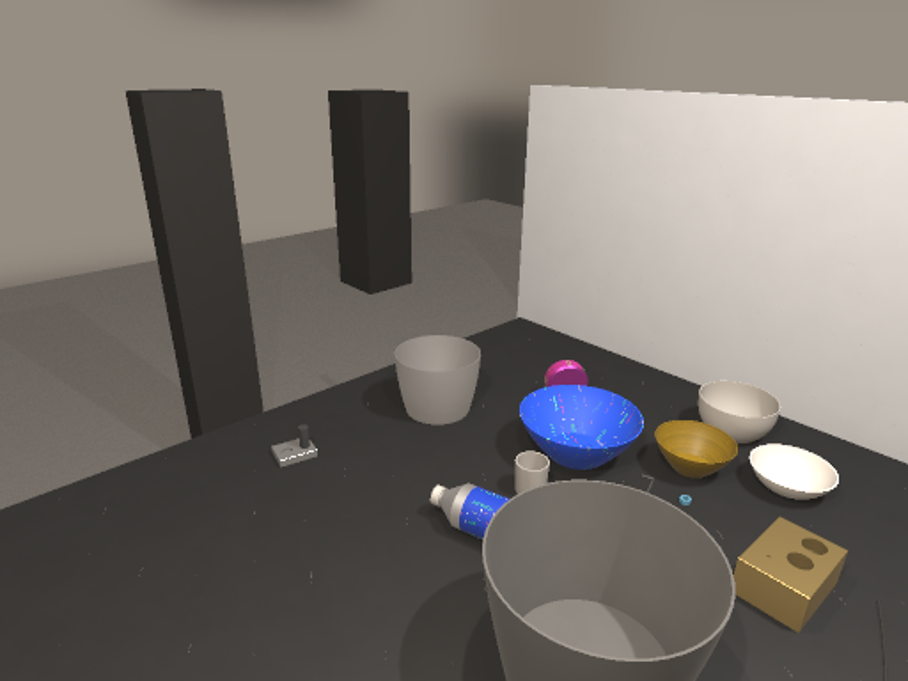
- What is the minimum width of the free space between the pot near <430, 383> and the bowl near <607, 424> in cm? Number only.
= 10.9
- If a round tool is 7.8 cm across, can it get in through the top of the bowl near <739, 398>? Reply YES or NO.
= YES.
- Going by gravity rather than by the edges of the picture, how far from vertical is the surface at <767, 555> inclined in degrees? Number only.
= 90
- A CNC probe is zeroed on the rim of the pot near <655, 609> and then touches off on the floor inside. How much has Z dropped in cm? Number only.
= 16.7
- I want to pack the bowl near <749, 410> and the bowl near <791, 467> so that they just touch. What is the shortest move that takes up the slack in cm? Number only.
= 3.7
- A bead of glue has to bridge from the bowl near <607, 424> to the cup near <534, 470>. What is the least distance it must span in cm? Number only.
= 2.0
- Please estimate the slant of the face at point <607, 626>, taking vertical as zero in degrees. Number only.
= 90
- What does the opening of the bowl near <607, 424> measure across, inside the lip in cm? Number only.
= 21.0
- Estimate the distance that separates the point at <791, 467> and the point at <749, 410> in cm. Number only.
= 17.1
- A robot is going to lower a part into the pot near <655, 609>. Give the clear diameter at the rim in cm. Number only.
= 25.3
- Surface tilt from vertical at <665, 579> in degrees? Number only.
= 11
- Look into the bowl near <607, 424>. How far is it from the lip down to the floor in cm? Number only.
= 7.5
